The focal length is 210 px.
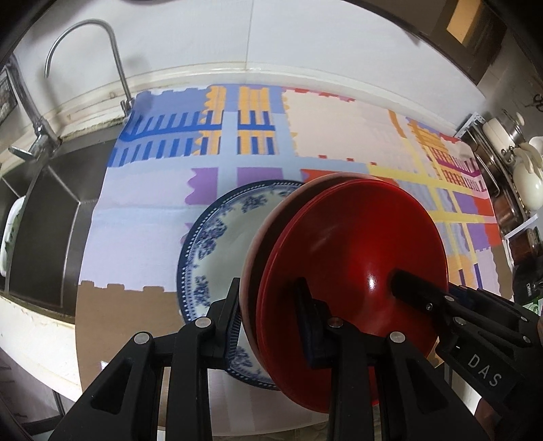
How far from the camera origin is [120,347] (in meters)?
0.152

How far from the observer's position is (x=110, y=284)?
17.9cm

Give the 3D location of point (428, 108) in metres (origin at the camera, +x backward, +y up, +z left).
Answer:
(-0.386, 0.353, -0.456)

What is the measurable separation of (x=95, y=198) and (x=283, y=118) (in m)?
0.331

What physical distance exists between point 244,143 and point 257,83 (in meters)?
0.180

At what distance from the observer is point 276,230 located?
8.6 centimetres

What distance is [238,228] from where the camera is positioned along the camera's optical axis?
0.673ft

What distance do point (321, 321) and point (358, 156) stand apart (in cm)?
30.6

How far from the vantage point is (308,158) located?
287 mm

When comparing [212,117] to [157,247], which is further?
[212,117]

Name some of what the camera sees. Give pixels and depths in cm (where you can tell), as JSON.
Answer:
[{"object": "steel sink", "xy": [50, 210]}, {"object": "blue-and-white plate", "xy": [217, 237], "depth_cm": 19.5}, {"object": "patterned cloth", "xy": [339, 128], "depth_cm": 33.2}, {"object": "pink plate", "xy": [249, 268], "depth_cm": 8.2}]

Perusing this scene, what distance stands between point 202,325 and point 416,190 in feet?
1.268

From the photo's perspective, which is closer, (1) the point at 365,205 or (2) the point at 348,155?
(1) the point at 365,205

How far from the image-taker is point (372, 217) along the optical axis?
0.397ft

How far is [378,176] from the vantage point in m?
0.297

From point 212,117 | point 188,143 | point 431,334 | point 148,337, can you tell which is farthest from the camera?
point 212,117

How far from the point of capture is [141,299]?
0.179 metres

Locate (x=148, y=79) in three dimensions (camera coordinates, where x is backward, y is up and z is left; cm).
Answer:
(-28.5, 30.9, 24.5)
